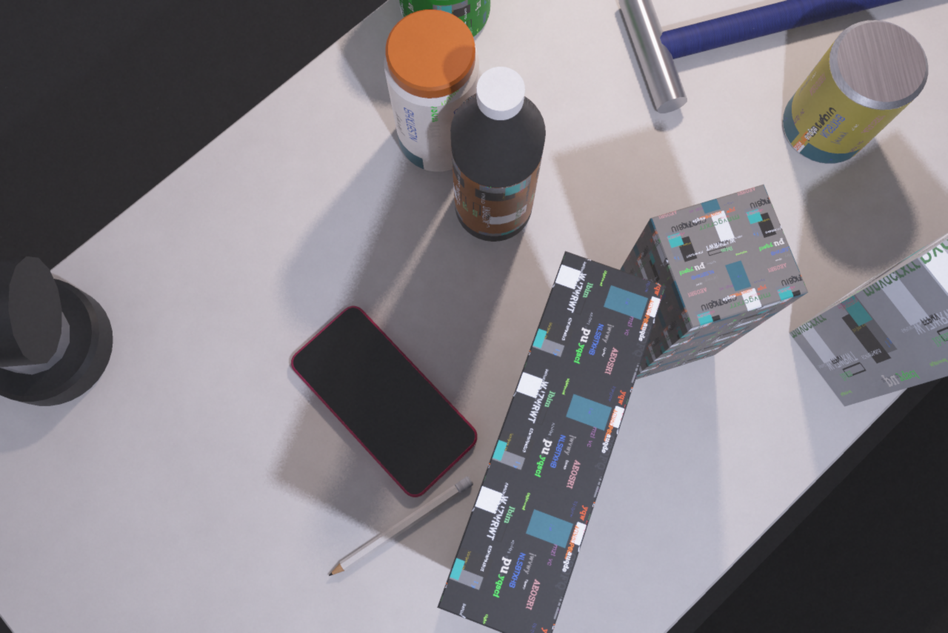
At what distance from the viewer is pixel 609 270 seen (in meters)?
0.433

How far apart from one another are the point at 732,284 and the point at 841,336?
0.178 meters

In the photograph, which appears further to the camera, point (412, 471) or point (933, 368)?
point (412, 471)

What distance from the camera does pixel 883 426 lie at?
1.560 meters

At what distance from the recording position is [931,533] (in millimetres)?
1068

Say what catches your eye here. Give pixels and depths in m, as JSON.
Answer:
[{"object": "pencil", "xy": [403, 525], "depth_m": 0.670}, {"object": "box", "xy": [713, 276], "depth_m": 0.511}]

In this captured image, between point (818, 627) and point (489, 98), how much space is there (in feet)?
2.897

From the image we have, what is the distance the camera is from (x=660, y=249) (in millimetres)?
519

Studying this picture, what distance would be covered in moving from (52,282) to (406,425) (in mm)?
282

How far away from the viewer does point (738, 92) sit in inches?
29.97

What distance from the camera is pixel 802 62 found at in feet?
2.519

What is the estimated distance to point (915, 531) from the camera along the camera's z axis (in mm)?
1108

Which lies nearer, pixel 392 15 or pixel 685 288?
pixel 685 288

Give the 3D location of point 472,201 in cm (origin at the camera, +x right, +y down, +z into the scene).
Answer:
(-0.1, -8.7, 65.2)

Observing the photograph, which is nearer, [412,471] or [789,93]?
[412,471]

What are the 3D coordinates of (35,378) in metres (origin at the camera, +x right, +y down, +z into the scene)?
(-0.339, 0.048, 0.669)

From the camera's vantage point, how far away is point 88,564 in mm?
671

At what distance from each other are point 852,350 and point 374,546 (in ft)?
1.271
